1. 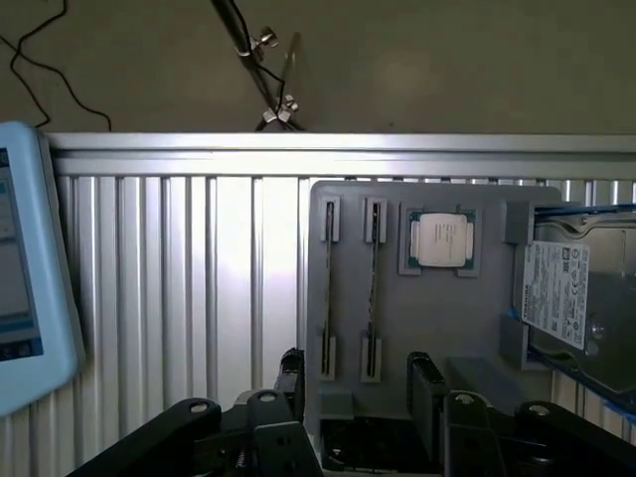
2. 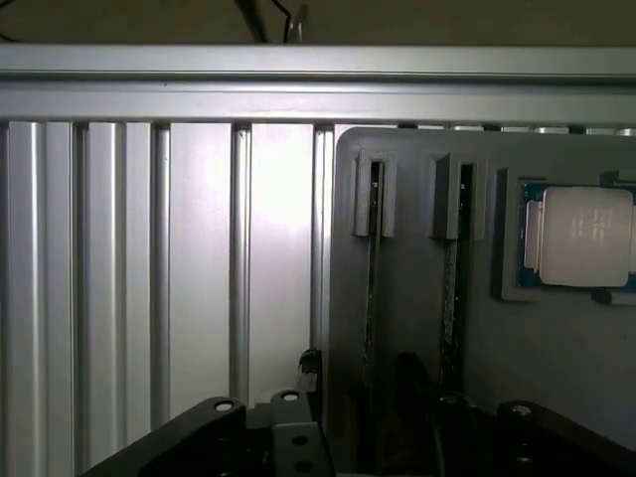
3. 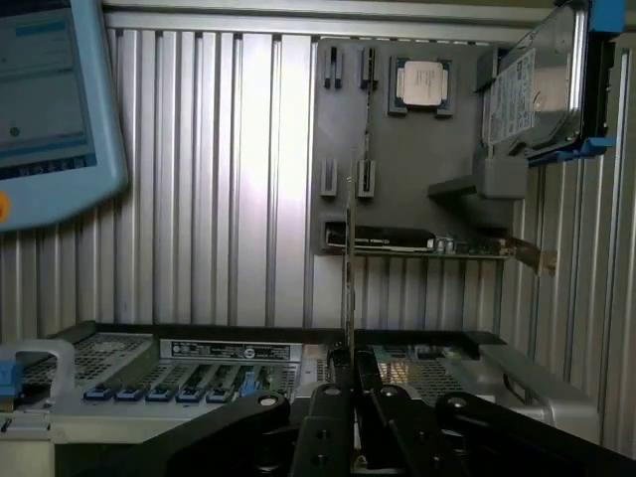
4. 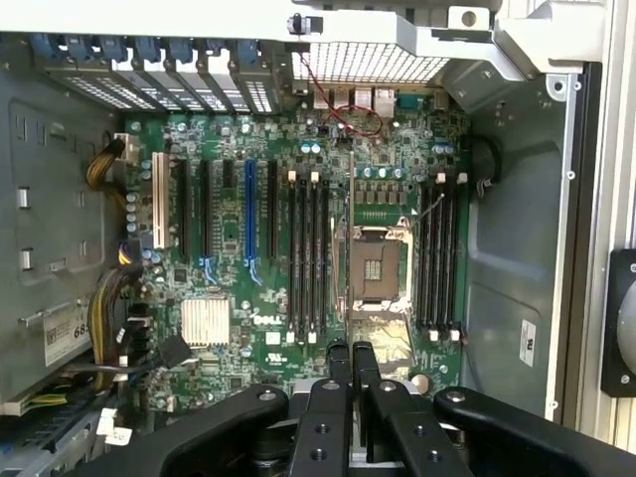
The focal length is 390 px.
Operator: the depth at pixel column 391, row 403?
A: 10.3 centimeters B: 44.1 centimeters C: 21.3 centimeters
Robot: A: 10.3 centimeters
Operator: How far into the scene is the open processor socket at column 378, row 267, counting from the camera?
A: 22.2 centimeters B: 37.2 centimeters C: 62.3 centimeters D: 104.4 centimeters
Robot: B: 37.2 centimeters
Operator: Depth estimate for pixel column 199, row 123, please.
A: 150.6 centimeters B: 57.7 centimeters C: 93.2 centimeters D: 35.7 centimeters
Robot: D: 35.7 centimeters
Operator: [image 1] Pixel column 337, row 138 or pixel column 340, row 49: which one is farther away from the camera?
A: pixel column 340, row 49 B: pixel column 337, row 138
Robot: A: pixel column 340, row 49
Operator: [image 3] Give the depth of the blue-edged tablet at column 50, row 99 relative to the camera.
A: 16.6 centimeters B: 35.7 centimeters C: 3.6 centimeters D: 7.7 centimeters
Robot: B: 35.7 centimeters
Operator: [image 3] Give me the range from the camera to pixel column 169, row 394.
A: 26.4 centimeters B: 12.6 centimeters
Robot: A: 26.4 centimeters
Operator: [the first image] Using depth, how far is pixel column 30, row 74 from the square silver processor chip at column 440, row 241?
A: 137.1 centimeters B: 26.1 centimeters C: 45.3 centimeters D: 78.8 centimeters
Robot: A: 137.1 centimeters
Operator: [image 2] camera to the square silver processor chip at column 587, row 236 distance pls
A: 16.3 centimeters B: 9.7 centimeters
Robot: A: 16.3 centimeters
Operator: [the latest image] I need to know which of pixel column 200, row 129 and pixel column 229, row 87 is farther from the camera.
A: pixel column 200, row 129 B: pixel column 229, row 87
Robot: A: pixel column 200, row 129
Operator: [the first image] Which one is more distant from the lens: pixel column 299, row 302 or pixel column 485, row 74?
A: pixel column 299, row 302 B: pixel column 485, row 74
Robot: B: pixel column 485, row 74
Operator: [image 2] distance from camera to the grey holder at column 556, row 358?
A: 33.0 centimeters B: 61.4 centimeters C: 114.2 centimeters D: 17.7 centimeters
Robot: D: 17.7 centimeters
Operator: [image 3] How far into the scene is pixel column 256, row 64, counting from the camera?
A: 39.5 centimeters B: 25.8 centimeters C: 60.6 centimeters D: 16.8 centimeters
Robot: A: 39.5 centimeters
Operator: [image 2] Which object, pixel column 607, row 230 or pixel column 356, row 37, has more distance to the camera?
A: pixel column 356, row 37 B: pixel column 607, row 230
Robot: A: pixel column 356, row 37
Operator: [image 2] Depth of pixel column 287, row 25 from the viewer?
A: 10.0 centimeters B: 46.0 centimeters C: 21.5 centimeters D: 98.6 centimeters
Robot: D: 98.6 centimeters
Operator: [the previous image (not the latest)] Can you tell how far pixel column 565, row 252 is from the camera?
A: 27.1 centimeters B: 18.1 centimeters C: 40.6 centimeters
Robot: C: 40.6 centimeters
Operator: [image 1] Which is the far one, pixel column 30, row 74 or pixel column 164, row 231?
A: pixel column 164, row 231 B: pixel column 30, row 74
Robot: B: pixel column 30, row 74
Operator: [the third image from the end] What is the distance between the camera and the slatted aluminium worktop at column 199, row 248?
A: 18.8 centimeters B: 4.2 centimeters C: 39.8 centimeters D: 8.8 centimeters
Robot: A: 18.8 centimeters
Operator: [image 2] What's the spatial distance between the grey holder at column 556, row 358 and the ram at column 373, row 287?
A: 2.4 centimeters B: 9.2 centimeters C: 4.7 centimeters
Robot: B: 9.2 centimeters
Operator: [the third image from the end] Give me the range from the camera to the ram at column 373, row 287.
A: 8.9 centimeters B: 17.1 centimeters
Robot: B: 17.1 centimeters
